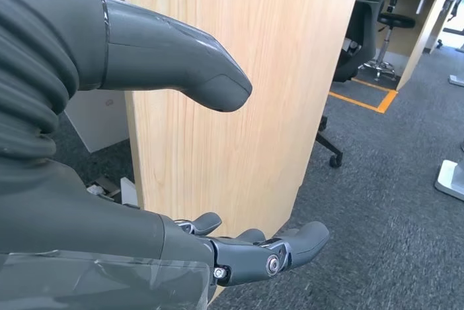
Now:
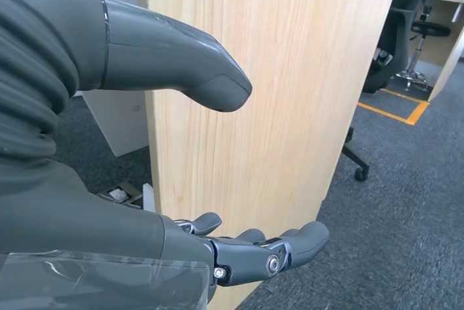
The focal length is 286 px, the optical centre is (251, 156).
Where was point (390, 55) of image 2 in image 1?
[360, 46]
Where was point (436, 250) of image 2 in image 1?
[406, 228]
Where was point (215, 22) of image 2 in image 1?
[190, 10]
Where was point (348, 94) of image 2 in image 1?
[319, 84]
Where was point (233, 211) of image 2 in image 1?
[213, 197]
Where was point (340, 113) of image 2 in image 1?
[313, 101]
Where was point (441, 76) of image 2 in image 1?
[407, 66]
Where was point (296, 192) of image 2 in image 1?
[273, 178]
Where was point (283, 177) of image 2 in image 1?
[260, 163]
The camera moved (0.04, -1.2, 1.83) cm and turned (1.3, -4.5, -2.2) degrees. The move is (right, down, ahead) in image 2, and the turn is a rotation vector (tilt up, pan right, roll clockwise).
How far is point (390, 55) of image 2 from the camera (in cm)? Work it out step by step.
Same point in image 1: (360, 46)
Lens distortion: small
With the camera's turn undone = (360, 46) rotated by (-1.3, 4.5, 2.2) degrees = (390, 55)
Shift in x = 390 - 390 = 0 px, too small to triangulate
Estimated depth ~ 104.4 cm
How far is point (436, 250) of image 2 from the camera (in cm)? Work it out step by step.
Same point in image 1: (406, 228)
Lens distortion: small
With the camera's turn undone = (406, 228) rotated by (-1.3, 4.5, 2.2) degrees = (434, 245)
Shift in y = 245 - 250 = -5 px, too small to triangulate
Estimated depth ~ 102.2 cm
